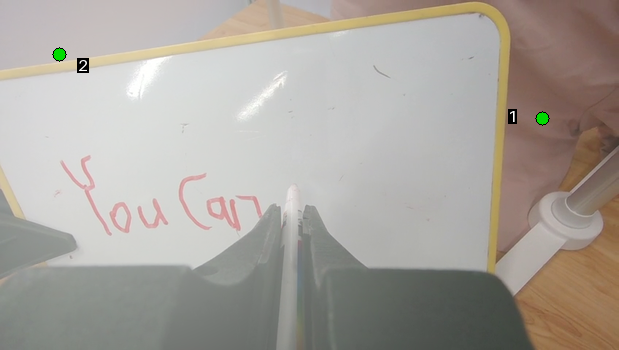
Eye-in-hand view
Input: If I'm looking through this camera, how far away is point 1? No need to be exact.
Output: 13 in
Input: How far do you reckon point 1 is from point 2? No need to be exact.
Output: 29 in
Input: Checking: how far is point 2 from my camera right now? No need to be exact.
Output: 21 in
